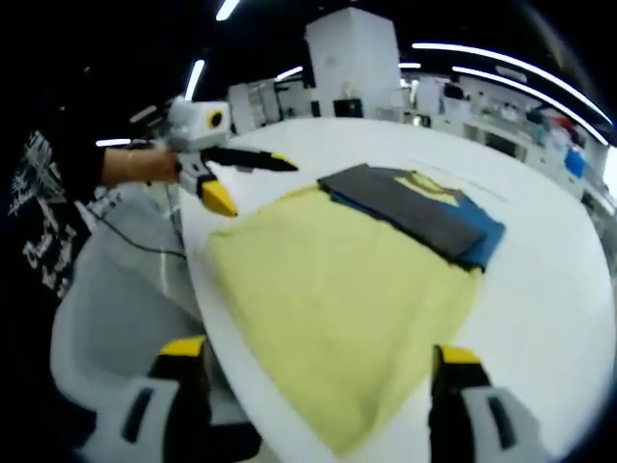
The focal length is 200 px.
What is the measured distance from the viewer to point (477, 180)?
0.338 metres

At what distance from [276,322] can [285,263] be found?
0.271 feet

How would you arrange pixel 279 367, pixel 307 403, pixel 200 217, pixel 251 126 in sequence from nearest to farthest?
1. pixel 307 403
2. pixel 279 367
3. pixel 200 217
4. pixel 251 126

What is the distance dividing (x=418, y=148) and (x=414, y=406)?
2.133 ft

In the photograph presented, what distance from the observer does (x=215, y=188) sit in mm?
184

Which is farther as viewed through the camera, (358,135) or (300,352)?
(358,135)

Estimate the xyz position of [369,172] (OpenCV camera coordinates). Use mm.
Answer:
(117, -166, 413)

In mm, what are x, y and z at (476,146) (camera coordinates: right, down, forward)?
(633, -403, 537)

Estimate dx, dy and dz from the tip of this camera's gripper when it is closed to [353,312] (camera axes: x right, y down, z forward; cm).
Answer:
(2.5, 0.8, 6.3)

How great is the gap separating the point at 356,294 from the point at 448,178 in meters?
0.352

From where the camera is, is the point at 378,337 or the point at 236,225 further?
the point at 236,225

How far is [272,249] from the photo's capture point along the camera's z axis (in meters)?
0.283

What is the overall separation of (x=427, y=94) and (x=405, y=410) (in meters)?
2.673

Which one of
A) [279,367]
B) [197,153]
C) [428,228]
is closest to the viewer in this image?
[279,367]

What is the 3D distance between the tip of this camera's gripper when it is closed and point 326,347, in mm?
54

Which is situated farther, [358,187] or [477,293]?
[358,187]

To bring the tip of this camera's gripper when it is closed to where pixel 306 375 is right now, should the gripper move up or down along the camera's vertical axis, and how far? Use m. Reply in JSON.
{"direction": "down", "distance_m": 0.055}

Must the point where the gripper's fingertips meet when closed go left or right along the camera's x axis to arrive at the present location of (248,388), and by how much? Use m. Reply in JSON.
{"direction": "left", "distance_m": 0.074}

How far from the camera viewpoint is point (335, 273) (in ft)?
0.759

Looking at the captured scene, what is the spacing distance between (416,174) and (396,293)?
314 mm

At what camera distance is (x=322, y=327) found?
18.5cm

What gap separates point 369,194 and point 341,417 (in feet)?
1.058

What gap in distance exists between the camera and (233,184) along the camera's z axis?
519mm

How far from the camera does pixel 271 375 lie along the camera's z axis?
0.155m

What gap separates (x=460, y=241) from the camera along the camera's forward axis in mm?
219

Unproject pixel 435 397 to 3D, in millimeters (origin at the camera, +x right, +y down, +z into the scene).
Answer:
(55, 69, 63)

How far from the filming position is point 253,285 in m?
0.240
